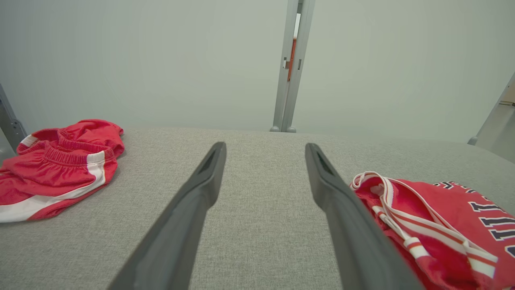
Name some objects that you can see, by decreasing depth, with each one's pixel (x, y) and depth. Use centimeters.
- red shorts: [54, 170]; 23.8 cm
- red basketball jersey: [451, 235]; 16.0 cm

